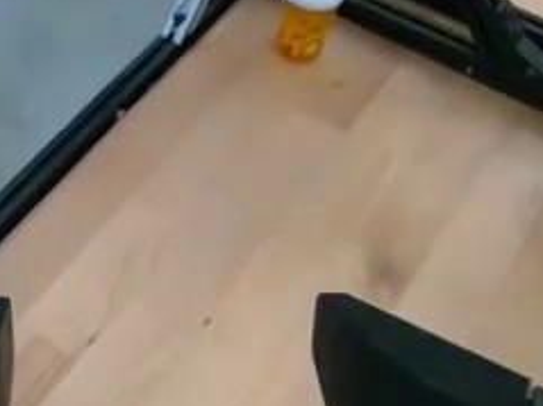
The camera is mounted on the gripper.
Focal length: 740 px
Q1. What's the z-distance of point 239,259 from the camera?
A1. roughly 50.4 centimeters

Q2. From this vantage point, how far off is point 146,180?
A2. roughly 52.8 centimeters

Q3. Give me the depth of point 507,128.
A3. roughly 60.2 centimeters

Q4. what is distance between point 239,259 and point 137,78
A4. roughly 17.7 centimeters

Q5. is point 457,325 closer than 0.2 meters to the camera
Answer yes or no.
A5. no

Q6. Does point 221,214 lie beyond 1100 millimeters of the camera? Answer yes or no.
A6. no

